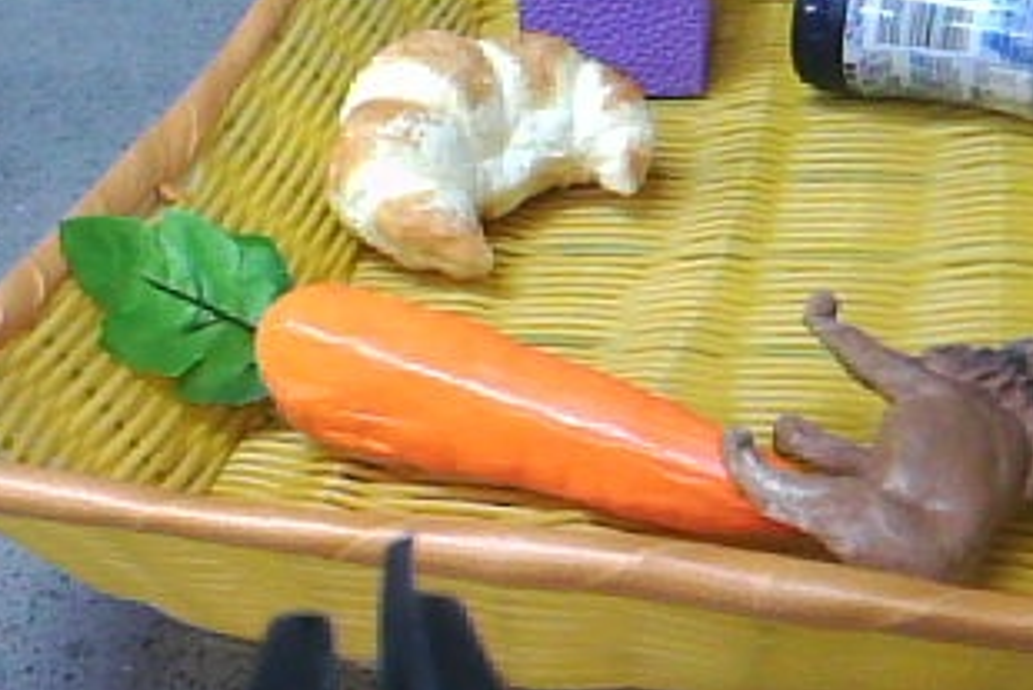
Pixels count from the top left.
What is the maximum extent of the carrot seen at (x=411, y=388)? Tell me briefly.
Best guess, 11.4cm.
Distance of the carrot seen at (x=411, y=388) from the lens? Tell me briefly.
Roughly 37.6cm.
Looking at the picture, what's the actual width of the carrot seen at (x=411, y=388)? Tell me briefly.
Roughly 3.1cm.
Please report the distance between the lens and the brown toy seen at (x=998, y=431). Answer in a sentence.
The depth is 33.4cm.
